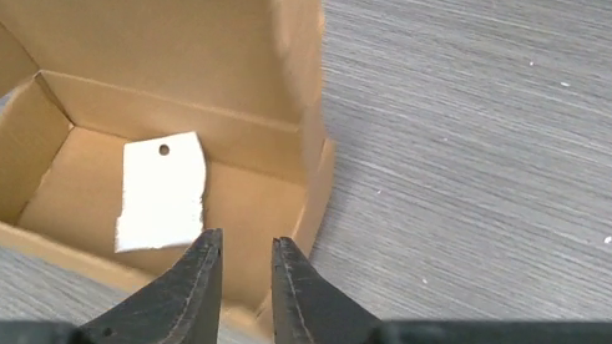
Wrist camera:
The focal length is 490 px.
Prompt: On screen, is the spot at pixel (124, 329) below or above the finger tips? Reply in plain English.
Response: The spot at pixel (124, 329) appears below the finger tips in the photo.

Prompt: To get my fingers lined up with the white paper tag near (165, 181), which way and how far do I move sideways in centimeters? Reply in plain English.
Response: Approximately 4.9cm left.

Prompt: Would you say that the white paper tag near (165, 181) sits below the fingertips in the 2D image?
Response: No.

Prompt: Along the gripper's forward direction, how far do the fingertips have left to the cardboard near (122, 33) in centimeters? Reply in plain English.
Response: Something like 10.3cm.

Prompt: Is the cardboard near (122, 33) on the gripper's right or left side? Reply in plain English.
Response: The cardboard near (122, 33)? left.

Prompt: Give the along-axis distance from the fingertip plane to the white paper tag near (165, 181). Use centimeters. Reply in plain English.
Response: 10.2cm more.

